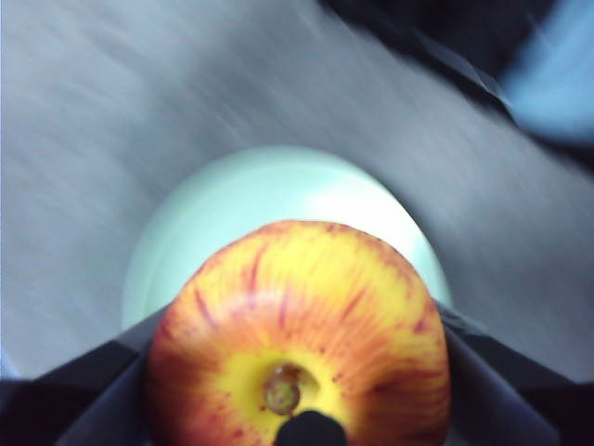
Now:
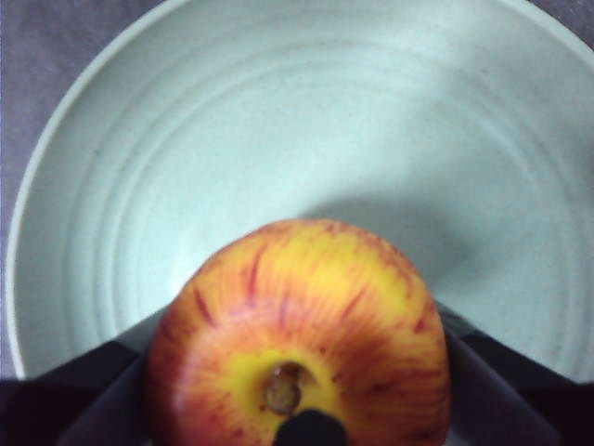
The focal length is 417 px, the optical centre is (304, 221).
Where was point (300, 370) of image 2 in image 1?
moved
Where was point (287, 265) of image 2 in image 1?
moved
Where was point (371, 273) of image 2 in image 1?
moved
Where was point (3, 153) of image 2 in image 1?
[130, 247]
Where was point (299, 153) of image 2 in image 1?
hidden
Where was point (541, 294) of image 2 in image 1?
hidden
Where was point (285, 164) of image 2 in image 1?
hidden
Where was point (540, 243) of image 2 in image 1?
hidden
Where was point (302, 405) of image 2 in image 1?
moved
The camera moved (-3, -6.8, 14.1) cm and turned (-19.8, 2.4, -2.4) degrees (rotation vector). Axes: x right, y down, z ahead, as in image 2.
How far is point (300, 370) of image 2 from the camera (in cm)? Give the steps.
In image 1: it moved, so can't triangulate
Depth by eye ≈ 8.0 cm
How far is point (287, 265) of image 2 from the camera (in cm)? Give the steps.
In image 1: it moved, so can't triangulate
Depth by eye ≈ 8.0 cm
